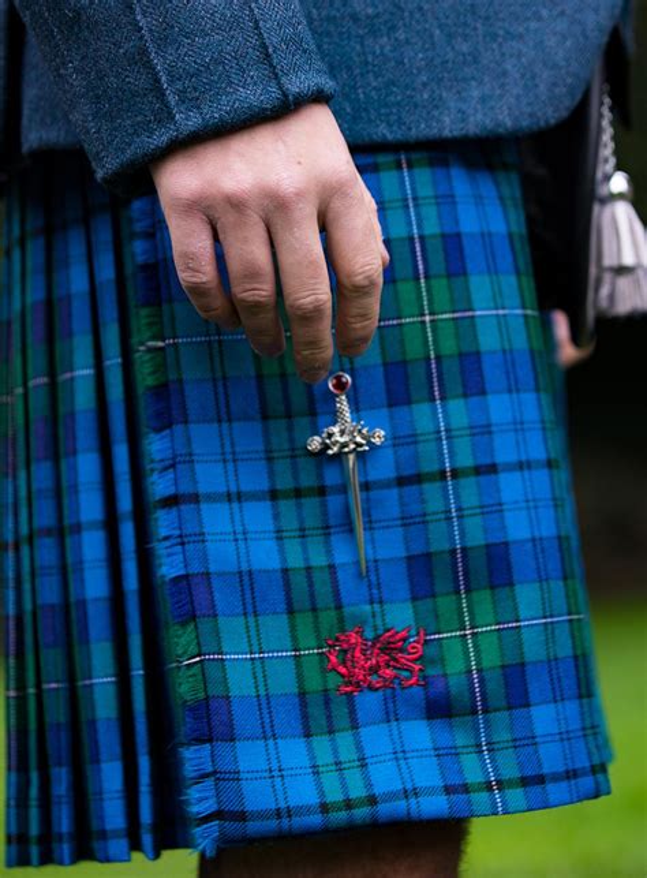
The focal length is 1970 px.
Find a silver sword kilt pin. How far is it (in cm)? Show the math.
Location: (347, 448)
Endpoints: (336, 372), (363, 574)
Size in the image = sqrt((363 - 336)^2 + (574 - 372)^2) = 204 px
Physical size: about 10.0 cm
Distance from the camera = focal length * physical size / size in the image = 1970 * 10.0 / 204 = 96.6 cm
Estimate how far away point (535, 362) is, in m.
1.018
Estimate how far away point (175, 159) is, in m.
0.878
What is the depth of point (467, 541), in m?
0.972
